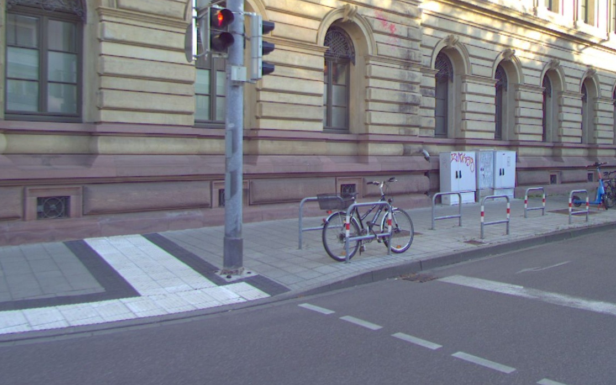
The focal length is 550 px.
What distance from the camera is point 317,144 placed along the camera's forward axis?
464 inches

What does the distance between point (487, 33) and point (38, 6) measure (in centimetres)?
1250

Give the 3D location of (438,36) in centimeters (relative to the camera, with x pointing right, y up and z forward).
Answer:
(359, 414, 1477)

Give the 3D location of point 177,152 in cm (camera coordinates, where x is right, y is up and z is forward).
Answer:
(-232, 70, 982)

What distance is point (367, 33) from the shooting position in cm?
1269

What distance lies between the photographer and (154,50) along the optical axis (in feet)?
30.9

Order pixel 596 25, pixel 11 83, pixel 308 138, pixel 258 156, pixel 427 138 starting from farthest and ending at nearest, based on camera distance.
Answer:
1. pixel 596 25
2. pixel 427 138
3. pixel 308 138
4. pixel 258 156
5. pixel 11 83

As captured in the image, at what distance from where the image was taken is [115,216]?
29.7 feet

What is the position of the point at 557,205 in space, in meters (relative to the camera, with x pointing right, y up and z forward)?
(6.63, -0.32, 14.50)

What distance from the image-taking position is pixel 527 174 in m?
17.8

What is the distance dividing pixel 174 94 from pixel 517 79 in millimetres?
12422

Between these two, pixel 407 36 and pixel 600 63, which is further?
pixel 600 63

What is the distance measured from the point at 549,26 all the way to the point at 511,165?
18.2 feet

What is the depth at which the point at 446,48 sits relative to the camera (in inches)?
616

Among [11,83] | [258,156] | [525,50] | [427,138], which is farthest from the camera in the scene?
[525,50]

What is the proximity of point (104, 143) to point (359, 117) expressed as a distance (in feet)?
20.5

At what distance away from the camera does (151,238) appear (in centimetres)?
871

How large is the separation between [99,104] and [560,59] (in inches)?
636

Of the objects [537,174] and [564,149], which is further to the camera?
[564,149]

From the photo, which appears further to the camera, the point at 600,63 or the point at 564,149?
the point at 600,63

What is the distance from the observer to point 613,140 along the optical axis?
22.4 metres

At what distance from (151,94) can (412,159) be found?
6870 millimetres

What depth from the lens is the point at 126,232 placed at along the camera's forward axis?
904 cm
